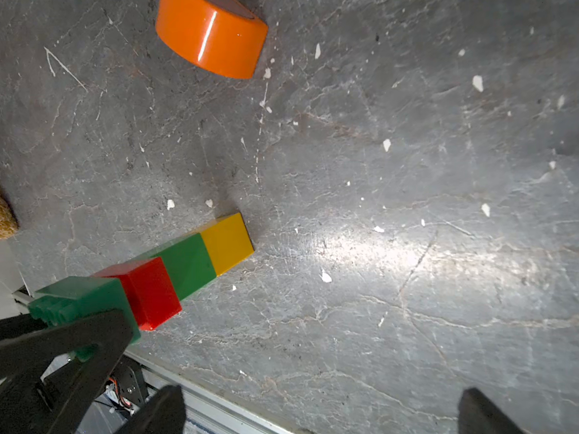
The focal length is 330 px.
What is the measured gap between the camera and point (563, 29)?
0.392ft

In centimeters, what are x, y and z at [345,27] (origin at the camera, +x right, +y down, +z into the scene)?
(3.0, -9.2, 17.0)

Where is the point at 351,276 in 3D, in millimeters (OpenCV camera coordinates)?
(42, 37, 218)

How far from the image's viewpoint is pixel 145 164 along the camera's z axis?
0.312 metres

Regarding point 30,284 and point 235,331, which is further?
point 30,284

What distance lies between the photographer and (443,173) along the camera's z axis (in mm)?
163

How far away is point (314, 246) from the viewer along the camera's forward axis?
0.229 metres

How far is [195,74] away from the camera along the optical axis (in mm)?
243

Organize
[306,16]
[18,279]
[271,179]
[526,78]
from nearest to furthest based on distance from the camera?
1. [526,78]
2. [306,16]
3. [271,179]
4. [18,279]

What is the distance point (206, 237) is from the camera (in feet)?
0.767

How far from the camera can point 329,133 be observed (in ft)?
0.640

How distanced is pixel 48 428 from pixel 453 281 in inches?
7.61

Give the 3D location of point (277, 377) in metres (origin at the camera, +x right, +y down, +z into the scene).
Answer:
(-0.009, 0.133, 0.301)

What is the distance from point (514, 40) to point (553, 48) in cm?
1.5

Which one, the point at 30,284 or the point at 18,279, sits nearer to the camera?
the point at 30,284

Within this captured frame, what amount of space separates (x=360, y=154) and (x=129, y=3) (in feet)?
0.681

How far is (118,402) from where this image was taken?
53.5cm

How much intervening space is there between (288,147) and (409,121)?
0.080 m

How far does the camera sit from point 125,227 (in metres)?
0.369

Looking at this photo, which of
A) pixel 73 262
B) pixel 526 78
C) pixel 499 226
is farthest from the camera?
pixel 73 262

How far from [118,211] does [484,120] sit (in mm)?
348

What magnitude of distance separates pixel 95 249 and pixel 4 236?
0.747 feet

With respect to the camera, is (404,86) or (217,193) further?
(217,193)
